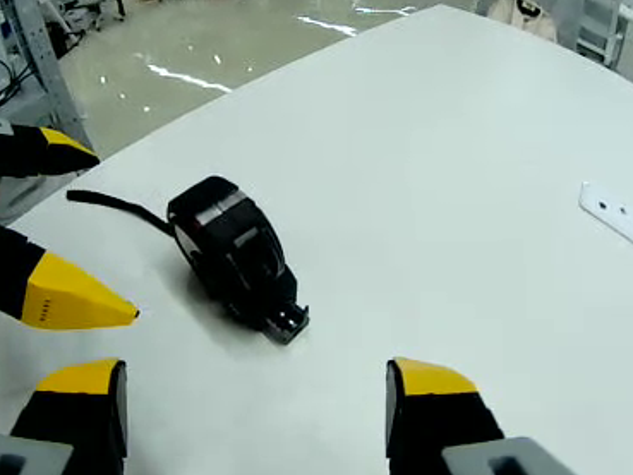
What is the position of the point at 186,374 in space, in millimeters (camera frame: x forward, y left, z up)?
(218, 83, -93)

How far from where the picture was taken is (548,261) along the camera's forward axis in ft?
0.894

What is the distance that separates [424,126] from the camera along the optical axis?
0.396m

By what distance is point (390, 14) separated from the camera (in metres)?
3.064

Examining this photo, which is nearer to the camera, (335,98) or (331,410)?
(331,410)

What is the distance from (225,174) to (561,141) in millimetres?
419

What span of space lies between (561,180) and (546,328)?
0.191 meters

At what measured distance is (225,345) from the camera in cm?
23.4

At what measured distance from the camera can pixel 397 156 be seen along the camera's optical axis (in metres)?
0.360

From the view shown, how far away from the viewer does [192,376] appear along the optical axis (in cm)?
21.8

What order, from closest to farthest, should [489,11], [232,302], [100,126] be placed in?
[232,302], [489,11], [100,126]

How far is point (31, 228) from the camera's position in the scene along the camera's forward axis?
296 millimetres

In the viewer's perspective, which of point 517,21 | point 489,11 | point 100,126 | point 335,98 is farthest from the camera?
point 100,126

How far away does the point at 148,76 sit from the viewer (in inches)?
89.06

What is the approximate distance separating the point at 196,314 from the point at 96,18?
454.9 centimetres

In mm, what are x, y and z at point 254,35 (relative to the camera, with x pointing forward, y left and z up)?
(2669, 479, 1685)

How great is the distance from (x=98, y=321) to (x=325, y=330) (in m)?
0.151

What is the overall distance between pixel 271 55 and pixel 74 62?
2.048 meters

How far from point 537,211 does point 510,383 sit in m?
0.176

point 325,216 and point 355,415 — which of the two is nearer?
point 355,415

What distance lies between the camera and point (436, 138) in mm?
381

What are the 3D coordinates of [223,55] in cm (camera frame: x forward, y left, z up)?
(242.0, 67.2, 136.2)

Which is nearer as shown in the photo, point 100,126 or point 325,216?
point 325,216
